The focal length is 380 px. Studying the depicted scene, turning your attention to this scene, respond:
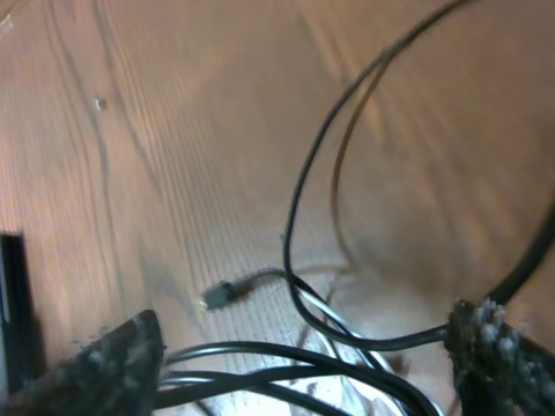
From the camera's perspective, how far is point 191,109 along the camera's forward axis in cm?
34.4

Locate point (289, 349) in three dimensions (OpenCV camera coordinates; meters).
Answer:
(0.008, 0.095, 0.250)

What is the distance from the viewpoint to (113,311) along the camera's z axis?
1.125ft

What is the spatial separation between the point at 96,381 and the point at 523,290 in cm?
20.5

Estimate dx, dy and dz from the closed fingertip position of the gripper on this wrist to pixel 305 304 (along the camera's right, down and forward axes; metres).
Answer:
(0.015, 0.030, 0.157)

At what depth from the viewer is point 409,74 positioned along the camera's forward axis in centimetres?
24.7

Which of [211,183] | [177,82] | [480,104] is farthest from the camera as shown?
[177,82]

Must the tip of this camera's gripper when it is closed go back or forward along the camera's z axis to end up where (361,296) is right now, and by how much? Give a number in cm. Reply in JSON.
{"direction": "forward", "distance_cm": 14.0}

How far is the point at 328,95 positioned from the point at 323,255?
0.386ft

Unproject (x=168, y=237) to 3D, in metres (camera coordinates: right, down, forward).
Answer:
(-0.093, 0.025, 0.327)

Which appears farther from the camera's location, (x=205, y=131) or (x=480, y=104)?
(x=205, y=131)

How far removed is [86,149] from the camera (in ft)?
1.35

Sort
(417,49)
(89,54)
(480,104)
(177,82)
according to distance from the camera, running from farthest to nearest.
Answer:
1. (89,54)
2. (177,82)
3. (417,49)
4. (480,104)

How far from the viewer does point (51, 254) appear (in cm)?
40.6

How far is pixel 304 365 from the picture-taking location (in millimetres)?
244

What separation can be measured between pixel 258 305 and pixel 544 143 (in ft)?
0.67

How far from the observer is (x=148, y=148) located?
0.36 m

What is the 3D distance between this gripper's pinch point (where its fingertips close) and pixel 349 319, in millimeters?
151

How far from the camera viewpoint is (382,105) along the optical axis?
0.828 ft

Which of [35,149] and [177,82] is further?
[35,149]

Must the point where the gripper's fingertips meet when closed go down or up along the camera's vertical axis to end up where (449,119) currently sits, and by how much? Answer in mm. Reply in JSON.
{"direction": "up", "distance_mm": 90}

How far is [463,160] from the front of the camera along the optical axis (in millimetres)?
220

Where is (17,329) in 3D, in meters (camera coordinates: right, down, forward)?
(-0.257, 0.121, 0.381)

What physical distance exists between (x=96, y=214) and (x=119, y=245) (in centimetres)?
5.1

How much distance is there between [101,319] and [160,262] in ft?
0.28

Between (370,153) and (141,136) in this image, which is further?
(141,136)

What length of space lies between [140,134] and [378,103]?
0.23 meters
